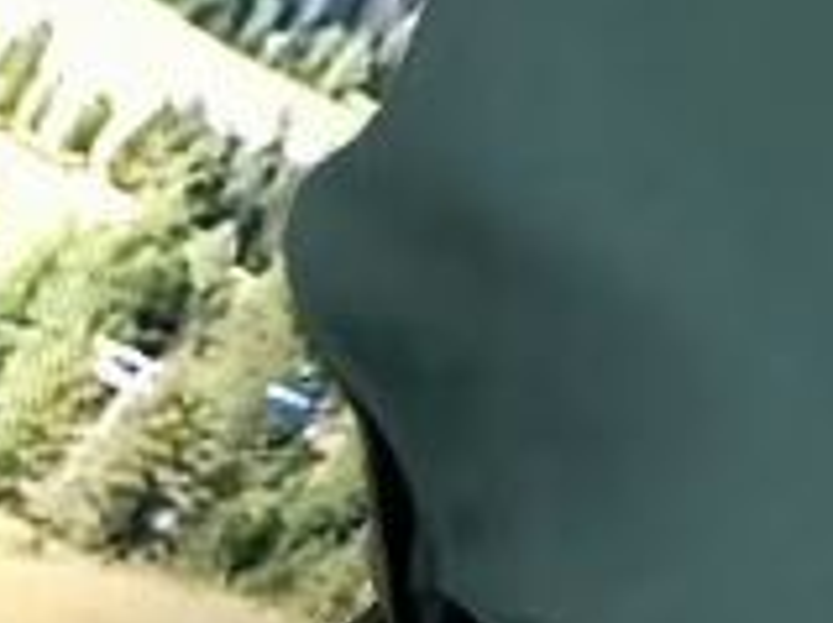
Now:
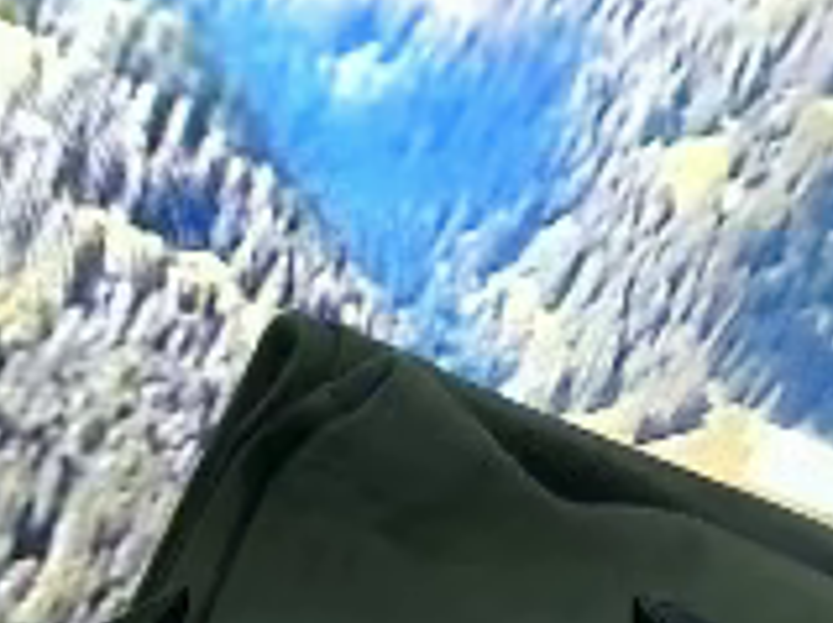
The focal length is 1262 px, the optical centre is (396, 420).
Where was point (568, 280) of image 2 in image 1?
out of view
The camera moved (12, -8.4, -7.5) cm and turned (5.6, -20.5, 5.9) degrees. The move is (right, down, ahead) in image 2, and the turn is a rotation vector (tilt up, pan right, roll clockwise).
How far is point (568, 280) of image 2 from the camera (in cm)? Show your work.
Match in image 1: out of view, so can't triangulate
Estimated depth ≈ 24.1 cm
